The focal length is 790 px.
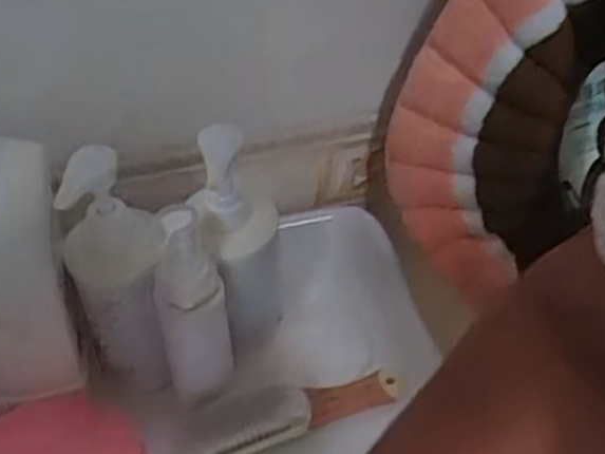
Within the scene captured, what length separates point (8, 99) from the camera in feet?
1.925

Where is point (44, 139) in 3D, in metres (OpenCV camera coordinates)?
(-0.204, -0.069, 0.635)

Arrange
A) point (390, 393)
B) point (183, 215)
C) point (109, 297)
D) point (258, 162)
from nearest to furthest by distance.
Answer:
point (183, 215) < point (109, 297) < point (390, 393) < point (258, 162)

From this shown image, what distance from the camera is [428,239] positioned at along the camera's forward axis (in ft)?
2.104

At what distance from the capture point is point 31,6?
1.573 feet

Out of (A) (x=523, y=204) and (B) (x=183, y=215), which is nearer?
(B) (x=183, y=215)

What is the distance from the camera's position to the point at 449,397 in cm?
31.6

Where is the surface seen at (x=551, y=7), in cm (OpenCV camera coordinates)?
(15.7, -13.8, 49.6)

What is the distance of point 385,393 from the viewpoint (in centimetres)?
57.3

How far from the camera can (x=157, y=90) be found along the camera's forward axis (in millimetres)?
577

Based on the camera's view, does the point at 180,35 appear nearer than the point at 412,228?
Yes

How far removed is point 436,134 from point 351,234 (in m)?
0.119

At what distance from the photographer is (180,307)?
1.645ft

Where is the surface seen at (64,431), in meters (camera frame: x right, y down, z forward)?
(-0.152, 0.131, 0.513)

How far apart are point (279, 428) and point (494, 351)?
25.1 cm

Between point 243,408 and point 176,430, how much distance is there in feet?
0.155

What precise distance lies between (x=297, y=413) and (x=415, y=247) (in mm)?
176

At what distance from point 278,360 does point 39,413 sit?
0.168m

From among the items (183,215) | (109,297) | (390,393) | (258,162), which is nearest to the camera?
(183,215)

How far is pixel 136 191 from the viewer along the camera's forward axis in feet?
2.071

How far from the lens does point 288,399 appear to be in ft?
1.797

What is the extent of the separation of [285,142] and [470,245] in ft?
0.564

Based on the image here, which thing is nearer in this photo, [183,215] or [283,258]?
[183,215]
